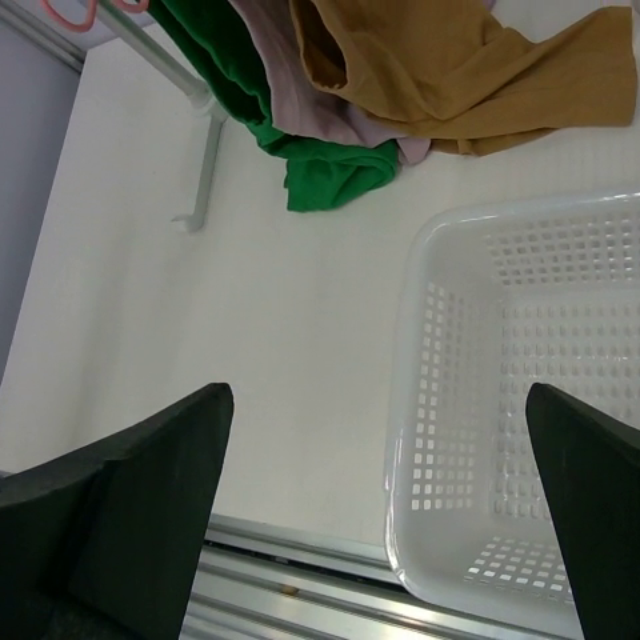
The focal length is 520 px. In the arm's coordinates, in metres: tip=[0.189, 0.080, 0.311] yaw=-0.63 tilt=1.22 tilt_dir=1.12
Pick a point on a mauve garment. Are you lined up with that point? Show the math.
Mauve garment: pixel (306, 112)
Spot straight below the gripper: (557, 451)
Error right in the image ~ -0.146 m
Error up in the image ~ 0.268 m
Image right, in the arm's axes = (cos(yaw), sin(yaw)) = (cos(-0.63), sin(-0.63)) = (0.808, -0.589)
Image up, in the arm's axes = (-sin(yaw), cos(yaw)) = (0.589, 0.808)
Move = error right * image right + error up * image up = -0.146 * (0.808, -0.589) + 0.268 * (0.589, 0.808) = (0.040, 0.303) m
Target = tip + move = (0.189, 0.080) + (0.040, 0.303) = (0.229, 0.383) m
Distance to move = sqrt(0.040**2 + 0.303**2) = 0.306 m
Lined up (within 0.02 m)? 0.306 >= 0.02, so no
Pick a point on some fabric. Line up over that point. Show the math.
Fabric: pixel (434, 67)
Spot straight below the gripper: (557, 451)
Error right in the image ~ -0.065 m
Error up in the image ~ 0.352 m
Image right, in the arm's axes = (cos(yaw), sin(yaw)) = (cos(-0.63), sin(-0.63)) = (0.808, -0.589)
Image up, in the arm's axes = (-sin(yaw), cos(yaw)) = (0.589, 0.808)
Move = error right * image right + error up * image up = -0.065 * (0.808, -0.589) + 0.352 * (0.589, 0.808) = (0.155, 0.323) m
Target = tip + move = (0.189, 0.080) + (0.155, 0.323) = (0.344, 0.403) m
Distance to move = sqrt(0.155**2 + 0.323**2) = 0.358 m
Lined up already (within 0.02 m)? 0.358 >= 0.02, so no
